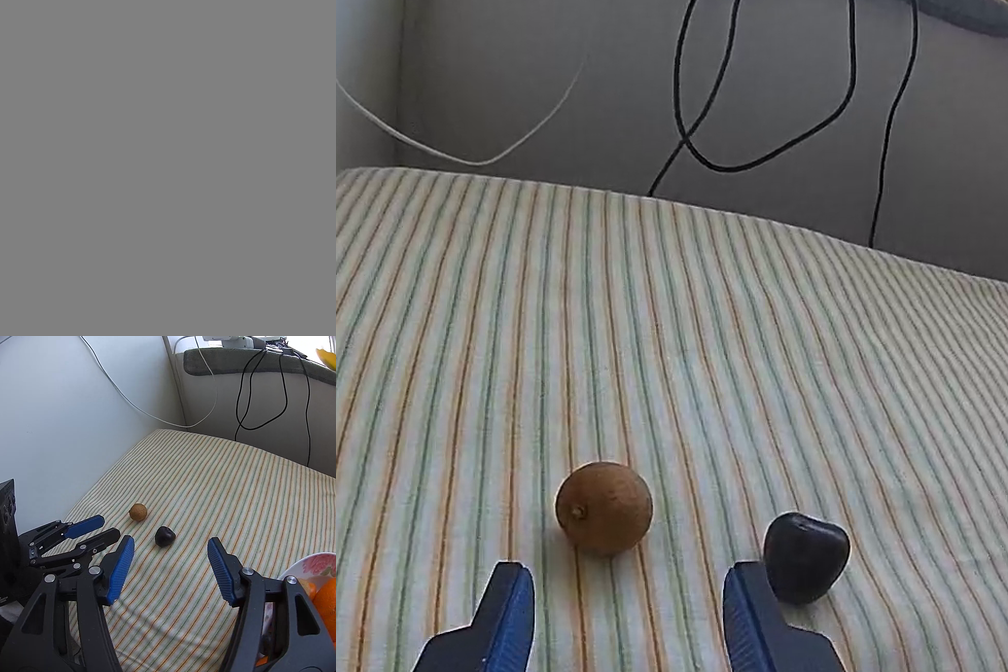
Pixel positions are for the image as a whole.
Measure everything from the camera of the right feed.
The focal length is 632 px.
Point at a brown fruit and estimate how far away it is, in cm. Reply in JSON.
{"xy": [603, 508], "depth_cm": 16.3}
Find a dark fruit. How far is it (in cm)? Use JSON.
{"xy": [805, 542], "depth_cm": 16.7}
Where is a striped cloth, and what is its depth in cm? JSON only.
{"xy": [539, 311], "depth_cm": 24.5}
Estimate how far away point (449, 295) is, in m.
0.24
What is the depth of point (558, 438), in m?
0.20
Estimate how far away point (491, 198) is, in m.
0.30
